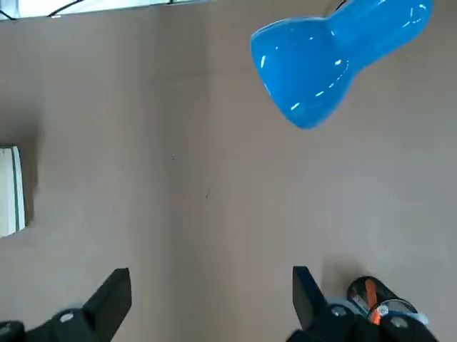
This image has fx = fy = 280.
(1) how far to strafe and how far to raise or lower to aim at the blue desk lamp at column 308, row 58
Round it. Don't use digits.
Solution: right: eight centimetres / up: fourteen centimetres
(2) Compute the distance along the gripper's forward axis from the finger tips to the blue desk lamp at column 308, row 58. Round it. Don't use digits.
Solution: nine centimetres
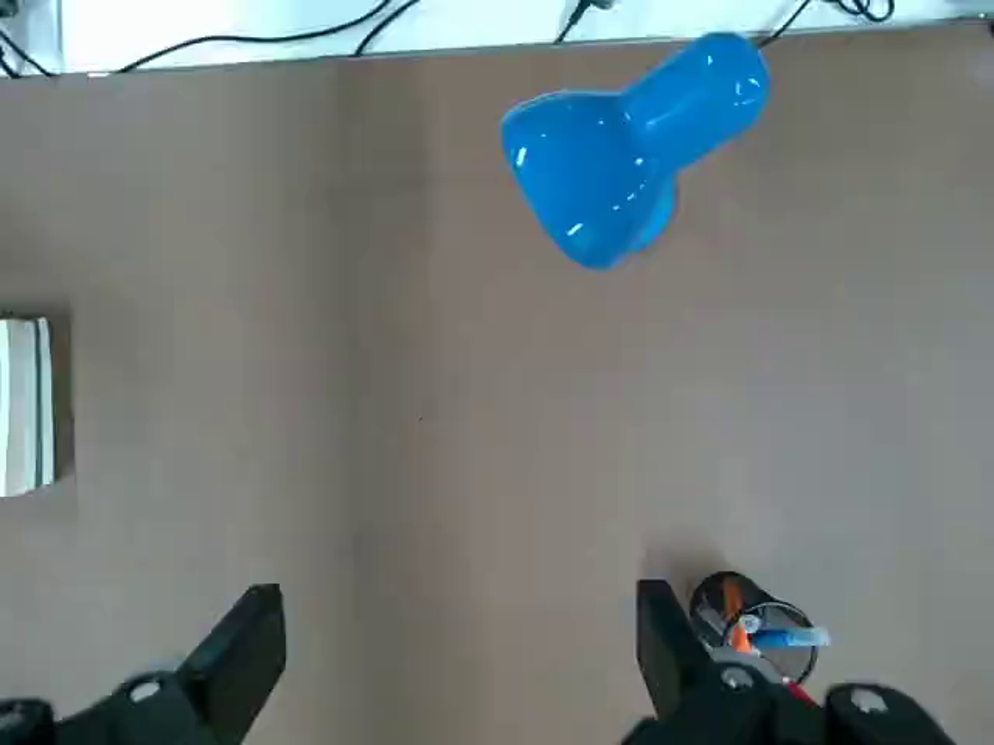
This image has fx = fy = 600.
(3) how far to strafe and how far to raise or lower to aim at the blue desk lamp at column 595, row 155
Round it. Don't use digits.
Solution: right: six centimetres / up: fifteen centimetres
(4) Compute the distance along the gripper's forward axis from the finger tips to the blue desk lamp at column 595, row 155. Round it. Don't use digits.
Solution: nineteen centimetres
